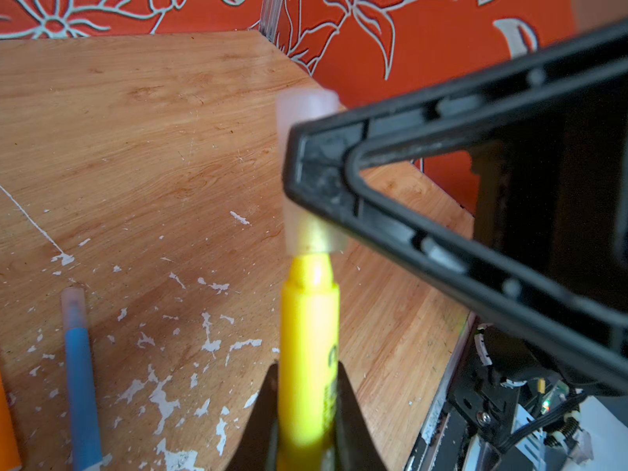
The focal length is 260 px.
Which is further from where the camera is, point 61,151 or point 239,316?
point 61,151

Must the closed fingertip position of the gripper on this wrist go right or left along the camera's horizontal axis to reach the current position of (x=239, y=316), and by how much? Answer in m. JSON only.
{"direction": "left", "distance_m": 0.072}

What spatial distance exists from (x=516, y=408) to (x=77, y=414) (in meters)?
0.44

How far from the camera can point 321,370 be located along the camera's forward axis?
64 mm

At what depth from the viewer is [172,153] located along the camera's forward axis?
1.143 feet

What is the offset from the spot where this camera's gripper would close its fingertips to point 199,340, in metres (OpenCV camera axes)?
(-0.102, 0.045, 0.151)

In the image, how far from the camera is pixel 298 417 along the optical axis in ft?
0.21

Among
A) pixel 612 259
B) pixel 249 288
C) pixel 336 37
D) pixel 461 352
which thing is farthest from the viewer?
pixel 336 37

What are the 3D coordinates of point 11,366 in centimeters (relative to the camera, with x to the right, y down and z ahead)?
(-22.9, 9.3, 19.1)

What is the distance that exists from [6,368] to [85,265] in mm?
86

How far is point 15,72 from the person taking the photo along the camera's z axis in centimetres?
32.6

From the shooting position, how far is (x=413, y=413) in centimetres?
28.5

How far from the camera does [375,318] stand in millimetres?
327

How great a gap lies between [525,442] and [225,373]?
0.34m

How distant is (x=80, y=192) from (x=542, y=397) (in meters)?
0.60

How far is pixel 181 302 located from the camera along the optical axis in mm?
258

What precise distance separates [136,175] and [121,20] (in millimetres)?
364

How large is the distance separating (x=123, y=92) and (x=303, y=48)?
1.530 feet

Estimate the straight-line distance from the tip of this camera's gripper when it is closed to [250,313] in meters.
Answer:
0.19

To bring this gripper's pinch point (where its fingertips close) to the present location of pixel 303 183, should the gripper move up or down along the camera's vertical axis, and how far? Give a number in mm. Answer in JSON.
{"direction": "up", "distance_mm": 58}

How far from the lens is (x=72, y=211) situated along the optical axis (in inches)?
10.37

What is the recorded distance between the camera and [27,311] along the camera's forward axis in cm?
21.0

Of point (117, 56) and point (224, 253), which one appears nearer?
point (224, 253)

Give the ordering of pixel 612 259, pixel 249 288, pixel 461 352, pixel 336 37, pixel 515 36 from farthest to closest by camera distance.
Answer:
pixel 336 37 > pixel 515 36 > pixel 461 352 > pixel 249 288 > pixel 612 259

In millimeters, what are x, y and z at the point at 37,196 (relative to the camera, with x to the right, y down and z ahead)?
(-288, -38, 259)

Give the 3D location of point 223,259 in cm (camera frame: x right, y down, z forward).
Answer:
(-10.4, 2.5, 29.6)

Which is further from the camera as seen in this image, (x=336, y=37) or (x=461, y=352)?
(x=336, y=37)
